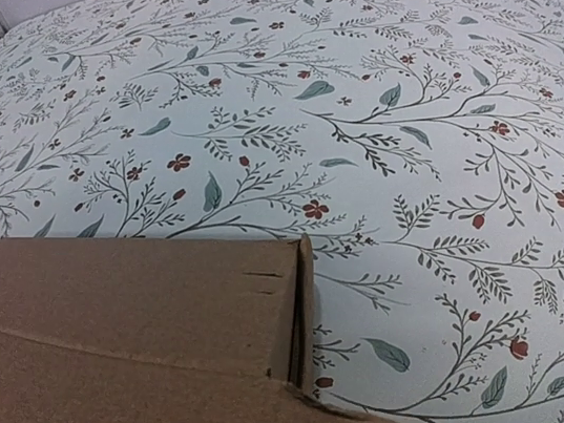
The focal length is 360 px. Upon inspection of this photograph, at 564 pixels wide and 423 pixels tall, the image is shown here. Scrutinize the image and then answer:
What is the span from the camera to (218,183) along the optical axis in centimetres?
23.4

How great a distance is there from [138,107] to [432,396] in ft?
1.009

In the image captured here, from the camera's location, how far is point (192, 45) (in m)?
0.343

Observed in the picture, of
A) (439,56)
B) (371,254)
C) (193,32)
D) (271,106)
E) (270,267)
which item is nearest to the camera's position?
(270,267)

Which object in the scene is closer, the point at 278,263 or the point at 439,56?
the point at 278,263

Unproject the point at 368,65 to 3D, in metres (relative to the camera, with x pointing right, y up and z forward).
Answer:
(0.076, 0.127, 0.290)

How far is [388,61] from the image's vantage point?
29.2cm

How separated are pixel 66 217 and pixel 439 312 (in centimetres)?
25.5

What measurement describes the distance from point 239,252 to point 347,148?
106 millimetres

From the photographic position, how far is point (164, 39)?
361mm

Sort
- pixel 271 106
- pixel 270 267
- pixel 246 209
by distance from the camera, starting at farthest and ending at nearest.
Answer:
pixel 271 106
pixel 246 209
pixel 270 267

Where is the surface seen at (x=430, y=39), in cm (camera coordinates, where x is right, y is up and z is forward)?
(14.9, 17.2, 31.0)

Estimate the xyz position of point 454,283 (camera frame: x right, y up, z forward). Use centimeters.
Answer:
(9.5, -3.9, 17.9)

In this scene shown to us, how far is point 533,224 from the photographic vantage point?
19.1 centimetres

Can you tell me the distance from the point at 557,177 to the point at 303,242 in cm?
19.5

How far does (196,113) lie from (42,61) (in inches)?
12.87

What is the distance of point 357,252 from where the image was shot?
0.196 meters

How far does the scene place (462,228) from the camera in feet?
0.643

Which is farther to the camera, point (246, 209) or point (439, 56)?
point (439, 56)

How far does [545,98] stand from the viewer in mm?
254

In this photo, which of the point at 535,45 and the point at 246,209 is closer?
the point at 246,209

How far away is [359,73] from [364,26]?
89 millimetres

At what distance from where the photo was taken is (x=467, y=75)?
10.83 inches
